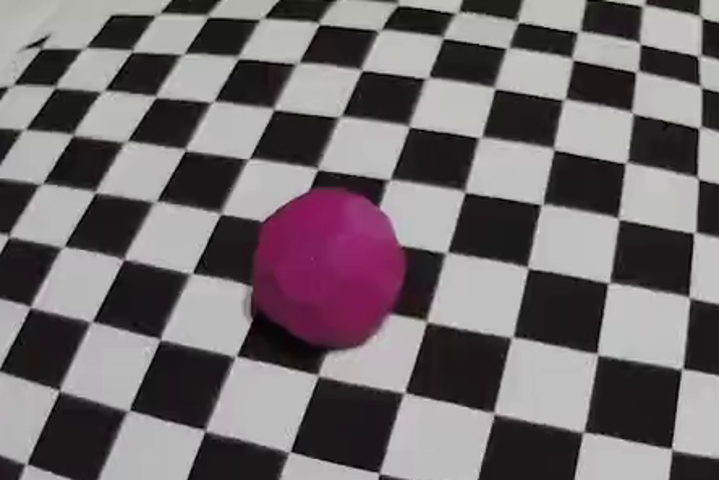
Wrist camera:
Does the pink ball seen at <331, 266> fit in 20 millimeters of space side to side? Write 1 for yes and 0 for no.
0
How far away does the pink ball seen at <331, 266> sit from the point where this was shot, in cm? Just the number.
18.0
